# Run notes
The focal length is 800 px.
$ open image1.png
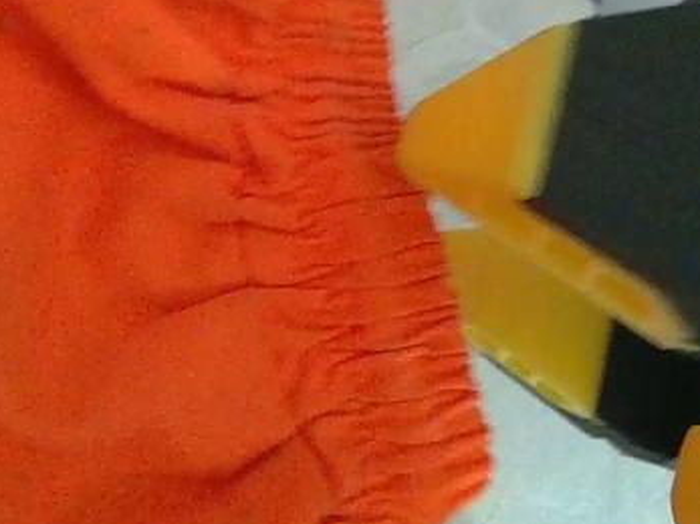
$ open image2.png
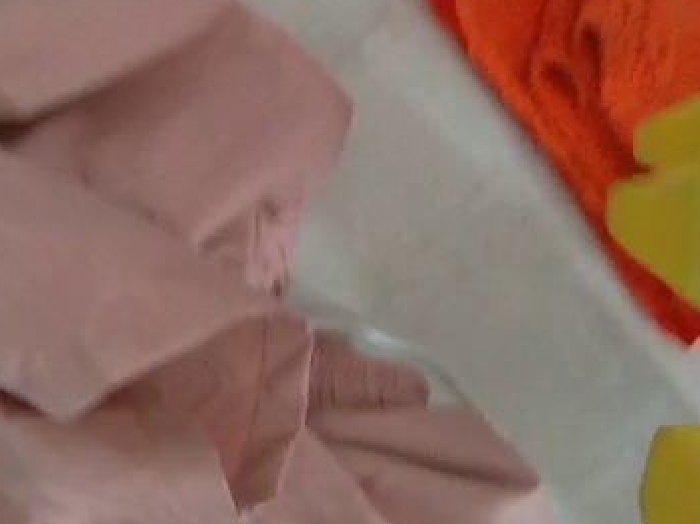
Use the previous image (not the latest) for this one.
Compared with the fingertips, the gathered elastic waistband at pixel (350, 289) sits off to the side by 1 cm to the right.
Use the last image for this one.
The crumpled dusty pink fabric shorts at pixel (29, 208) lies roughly 19 cm from the fingertips.
